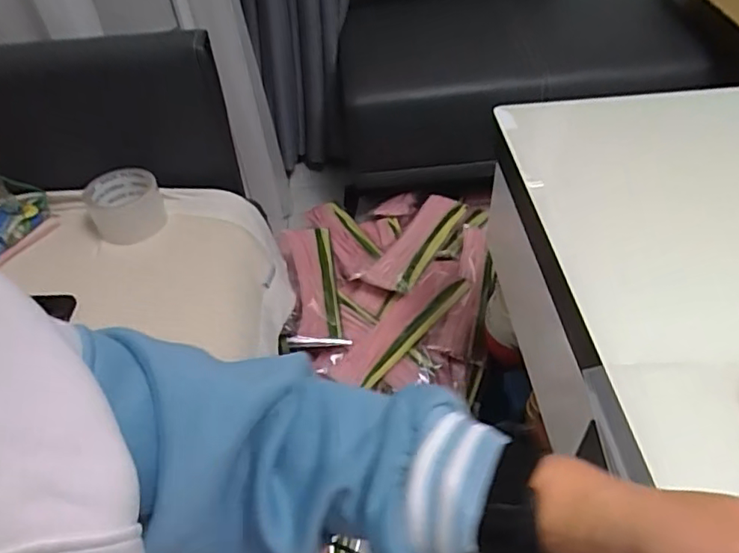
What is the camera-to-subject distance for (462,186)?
1.300m

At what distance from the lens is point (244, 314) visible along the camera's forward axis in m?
0.833

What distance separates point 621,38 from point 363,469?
47.37 inches

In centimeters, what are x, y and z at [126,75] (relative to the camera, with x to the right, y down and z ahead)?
(-38.0, -31.4, 90.0)

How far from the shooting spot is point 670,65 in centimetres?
121.8

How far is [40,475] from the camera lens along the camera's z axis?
0.215 meters

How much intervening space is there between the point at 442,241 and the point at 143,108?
1.927 ft

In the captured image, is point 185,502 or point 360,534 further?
point 360,534

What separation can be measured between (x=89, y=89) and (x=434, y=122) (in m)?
0.670

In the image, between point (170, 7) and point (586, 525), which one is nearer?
point (586, 525)

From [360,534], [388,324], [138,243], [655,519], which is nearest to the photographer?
[655,519]

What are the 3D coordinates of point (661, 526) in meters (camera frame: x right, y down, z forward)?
(0.125, 0.107, 0.246)

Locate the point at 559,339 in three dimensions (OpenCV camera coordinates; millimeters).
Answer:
(346, 115, 1051)

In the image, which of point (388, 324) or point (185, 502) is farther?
point (388, 324)

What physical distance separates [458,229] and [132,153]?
25.36 inches

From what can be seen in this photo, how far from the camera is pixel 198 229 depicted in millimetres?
834

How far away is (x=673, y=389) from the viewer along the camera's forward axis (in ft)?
1.422

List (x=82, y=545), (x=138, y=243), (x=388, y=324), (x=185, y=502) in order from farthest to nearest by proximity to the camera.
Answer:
(x=388, y=324) → (x=138, y=243) → (x=185, y=502) → (x=82, y=545)

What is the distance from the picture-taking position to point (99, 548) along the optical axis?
9.14 inches

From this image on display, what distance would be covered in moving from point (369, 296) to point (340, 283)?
12.0 cm

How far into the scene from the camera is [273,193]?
1323mm

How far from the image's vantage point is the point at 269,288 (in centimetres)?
83.1
